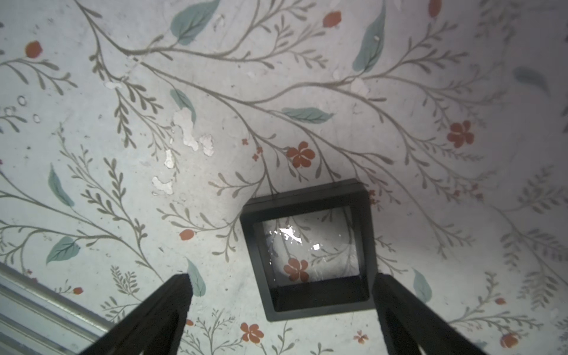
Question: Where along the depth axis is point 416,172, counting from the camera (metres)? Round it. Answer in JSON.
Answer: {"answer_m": 0.12}

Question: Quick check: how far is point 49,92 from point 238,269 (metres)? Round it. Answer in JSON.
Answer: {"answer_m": 0.16}

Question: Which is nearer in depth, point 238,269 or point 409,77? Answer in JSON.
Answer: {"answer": "point 409,77"}

